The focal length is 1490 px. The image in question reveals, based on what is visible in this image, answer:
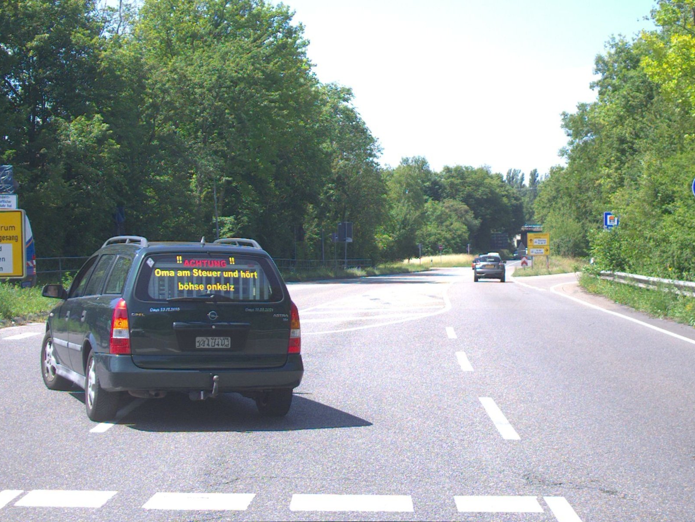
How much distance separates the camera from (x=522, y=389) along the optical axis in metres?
15.1

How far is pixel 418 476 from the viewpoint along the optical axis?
9.49 meters

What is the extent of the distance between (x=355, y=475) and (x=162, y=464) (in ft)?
4.41

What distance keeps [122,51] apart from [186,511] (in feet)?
180

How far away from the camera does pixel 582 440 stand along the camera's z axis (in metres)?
11.2

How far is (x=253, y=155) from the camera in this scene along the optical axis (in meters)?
74.0

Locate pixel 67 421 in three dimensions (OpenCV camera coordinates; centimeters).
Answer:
(-228, 129, 1213)

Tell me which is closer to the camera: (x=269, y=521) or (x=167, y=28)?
(x=269, y=521)

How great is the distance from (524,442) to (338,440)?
140 centimetres

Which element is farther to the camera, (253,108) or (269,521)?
(253,108)

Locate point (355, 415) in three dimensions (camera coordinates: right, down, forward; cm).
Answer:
(7, 130, 1264)

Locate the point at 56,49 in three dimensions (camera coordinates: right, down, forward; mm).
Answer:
(-12238, -8805, 62506)

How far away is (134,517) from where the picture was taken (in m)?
8.14

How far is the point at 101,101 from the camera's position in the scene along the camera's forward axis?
61459 millimetres

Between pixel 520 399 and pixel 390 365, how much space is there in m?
3.96

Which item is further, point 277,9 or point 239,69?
point 277,9

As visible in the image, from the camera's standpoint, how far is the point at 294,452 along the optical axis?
10508 millimetres

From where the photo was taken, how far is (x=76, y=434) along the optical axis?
37.4ft

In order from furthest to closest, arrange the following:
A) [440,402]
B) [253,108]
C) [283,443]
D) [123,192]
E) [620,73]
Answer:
1. [253,108]
2. [620,73]
3. [123,192]
4. [440,402]
5. [283,443]

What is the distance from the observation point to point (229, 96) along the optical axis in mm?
74173

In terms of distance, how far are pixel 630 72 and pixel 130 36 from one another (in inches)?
860

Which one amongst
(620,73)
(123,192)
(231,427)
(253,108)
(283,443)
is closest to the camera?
(283,443)

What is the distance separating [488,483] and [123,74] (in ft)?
177
